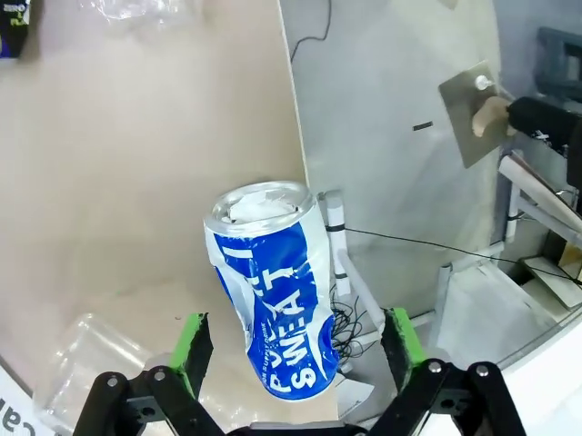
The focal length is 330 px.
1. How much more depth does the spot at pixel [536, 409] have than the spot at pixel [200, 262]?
34.9 centimetres.
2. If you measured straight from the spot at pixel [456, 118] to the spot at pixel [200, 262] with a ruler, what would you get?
122.5 centimetres.
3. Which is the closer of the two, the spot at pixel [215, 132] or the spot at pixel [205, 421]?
The spot at pixel [205, 421].
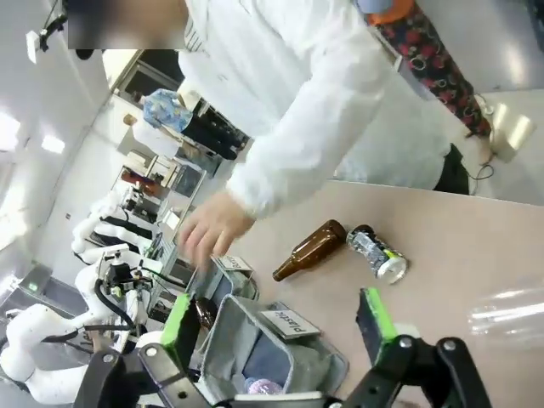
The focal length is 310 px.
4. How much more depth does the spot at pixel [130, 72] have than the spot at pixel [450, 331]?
455.4 centimetres.
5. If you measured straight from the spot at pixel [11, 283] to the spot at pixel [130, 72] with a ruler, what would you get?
432.3 centimetres.
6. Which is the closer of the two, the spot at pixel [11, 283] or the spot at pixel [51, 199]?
The spot at pixel [11, 283].
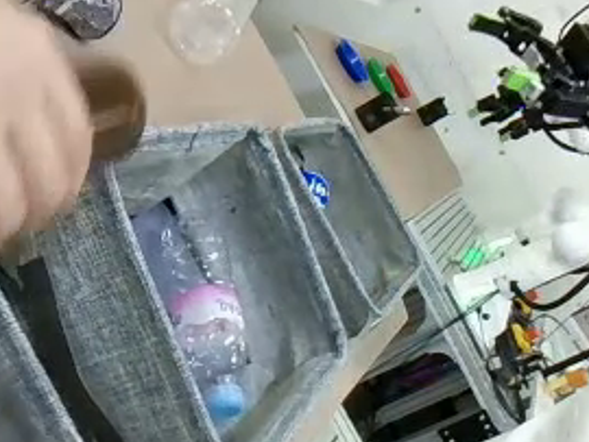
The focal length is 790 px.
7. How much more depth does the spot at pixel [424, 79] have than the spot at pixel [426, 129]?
70.0 centimetres.
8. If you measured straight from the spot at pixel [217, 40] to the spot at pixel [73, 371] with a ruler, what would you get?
55.3 centimetres.
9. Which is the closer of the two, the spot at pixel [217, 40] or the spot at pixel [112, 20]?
The spot at pixel [112, 20].
